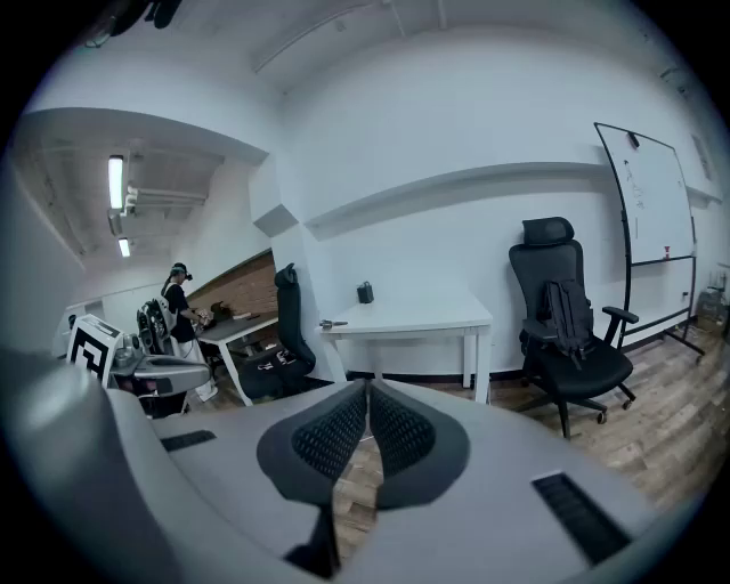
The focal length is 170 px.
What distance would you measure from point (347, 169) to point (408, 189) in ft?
1.781

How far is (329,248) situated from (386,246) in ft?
1.903

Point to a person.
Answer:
[178, 302]

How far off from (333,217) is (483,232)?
50.99 inches

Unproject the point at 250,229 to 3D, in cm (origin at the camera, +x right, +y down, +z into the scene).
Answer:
(-150.8, -82.2, 194.7)

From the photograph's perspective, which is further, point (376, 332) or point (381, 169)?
point (381, 169)

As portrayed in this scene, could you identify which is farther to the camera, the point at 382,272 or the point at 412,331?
the point at 382,272

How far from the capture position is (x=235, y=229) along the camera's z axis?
6.852 feet

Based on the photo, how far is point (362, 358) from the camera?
1752 mm

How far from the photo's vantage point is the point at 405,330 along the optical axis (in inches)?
30.60

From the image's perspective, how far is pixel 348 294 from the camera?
64.93 inches

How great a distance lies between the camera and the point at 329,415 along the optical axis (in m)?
0.074

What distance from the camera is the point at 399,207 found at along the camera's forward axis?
1.335 metres

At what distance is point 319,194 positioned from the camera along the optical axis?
4.586 feet

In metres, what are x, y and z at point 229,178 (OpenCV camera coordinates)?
(-2.157, -1.817, 2.024)

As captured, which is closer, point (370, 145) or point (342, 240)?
point (370, 145)

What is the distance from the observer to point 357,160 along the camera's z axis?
1.215m

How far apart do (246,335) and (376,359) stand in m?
2.451
